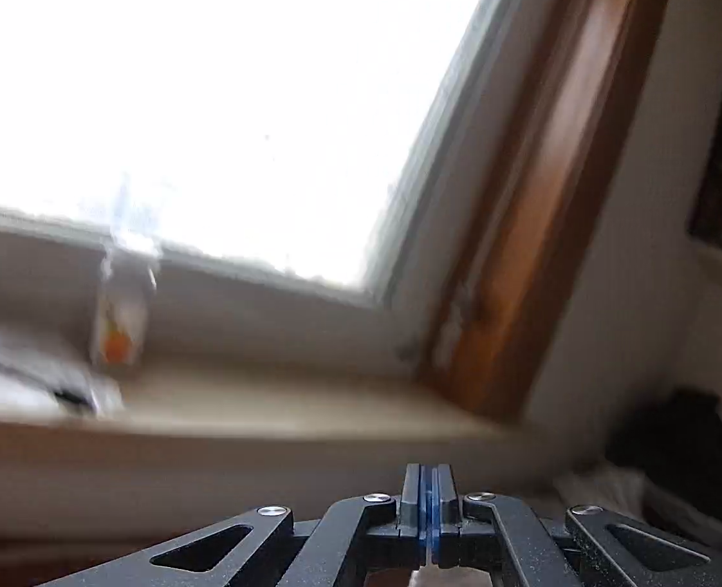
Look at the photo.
Distance of the spot at (625,380) from the lens?
~72.0cm.
please estimate depth for the spot at (433,95)
~51.5cm.
Tell me the distance from the camera to the spot at (74,384).
~24.9cm.
what's the gap in depth from the spot at (60,456) to the spot at (358,333)
~29.1cm.
